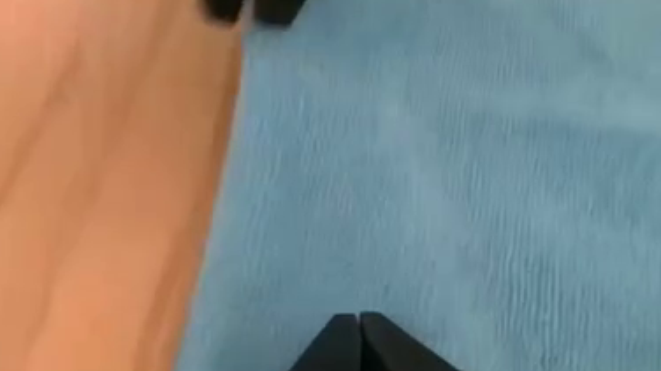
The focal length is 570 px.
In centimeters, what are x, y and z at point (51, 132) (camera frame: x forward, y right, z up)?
(16.0, -8.0, 1.5)

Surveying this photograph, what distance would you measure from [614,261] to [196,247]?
0.101 metres

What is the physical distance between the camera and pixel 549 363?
0.402 feet

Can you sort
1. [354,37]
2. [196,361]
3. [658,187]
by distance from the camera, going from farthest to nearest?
[354,37] > [658,187] > [196,361]

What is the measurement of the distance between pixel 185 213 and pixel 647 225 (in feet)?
0.377

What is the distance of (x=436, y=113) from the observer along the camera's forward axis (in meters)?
0.162

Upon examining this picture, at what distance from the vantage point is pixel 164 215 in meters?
0.144

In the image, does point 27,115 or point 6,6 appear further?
point 6,6

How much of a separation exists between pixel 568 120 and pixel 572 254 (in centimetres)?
4.2

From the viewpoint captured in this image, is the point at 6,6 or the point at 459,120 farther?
the point at 6,6

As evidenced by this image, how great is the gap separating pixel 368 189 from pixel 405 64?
0.149 feet

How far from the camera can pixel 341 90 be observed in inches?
6.50

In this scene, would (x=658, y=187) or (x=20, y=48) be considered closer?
(x=658, y=187)

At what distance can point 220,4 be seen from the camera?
139 mm

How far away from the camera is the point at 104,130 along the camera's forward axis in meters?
0.161

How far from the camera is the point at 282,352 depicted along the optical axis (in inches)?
4.78

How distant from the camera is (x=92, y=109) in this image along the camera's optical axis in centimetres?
16.5

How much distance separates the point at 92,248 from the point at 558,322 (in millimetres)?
112

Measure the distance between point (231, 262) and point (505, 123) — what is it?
0.275 ft

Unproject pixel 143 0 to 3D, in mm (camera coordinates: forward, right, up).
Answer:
(195, -63, 62)

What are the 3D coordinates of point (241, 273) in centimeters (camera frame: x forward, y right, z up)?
(13.2, -2.1, -2.1)

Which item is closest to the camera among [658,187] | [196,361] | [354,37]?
[196,361]

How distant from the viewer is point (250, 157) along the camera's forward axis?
151 mm
